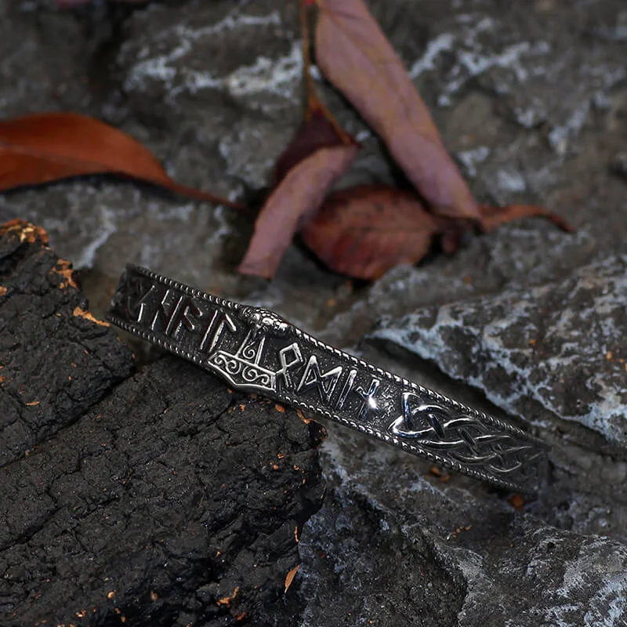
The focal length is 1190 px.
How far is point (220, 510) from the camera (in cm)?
15.0
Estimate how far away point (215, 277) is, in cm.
19.5
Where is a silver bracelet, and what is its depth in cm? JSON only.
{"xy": [324, 378], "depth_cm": 16.1}
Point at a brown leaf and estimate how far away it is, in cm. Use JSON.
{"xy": [370, 230], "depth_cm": 19.3}
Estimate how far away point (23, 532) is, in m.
0.148
